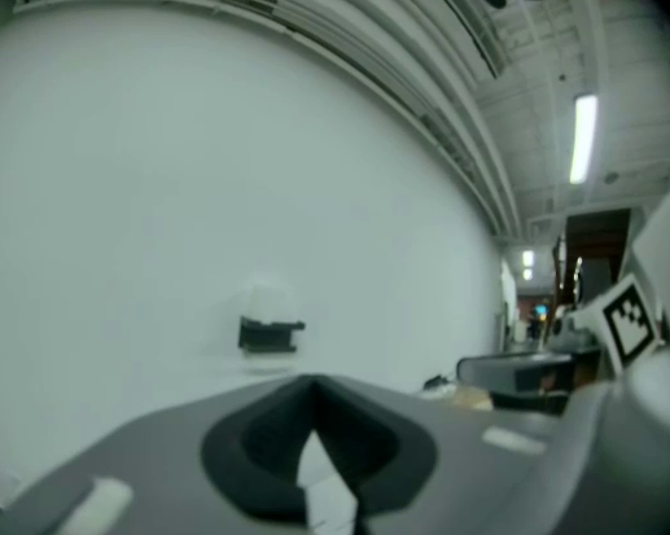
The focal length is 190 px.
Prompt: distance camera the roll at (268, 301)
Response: 47.4 centimetres.

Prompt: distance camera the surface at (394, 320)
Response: 94.2 centimetres.

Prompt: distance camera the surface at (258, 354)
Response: 51.5 centimetres.

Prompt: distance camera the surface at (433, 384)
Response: 110.9 centimetres.

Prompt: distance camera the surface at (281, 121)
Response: 64.5 centimetres.

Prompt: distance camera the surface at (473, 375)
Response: 15.1 centimetres.

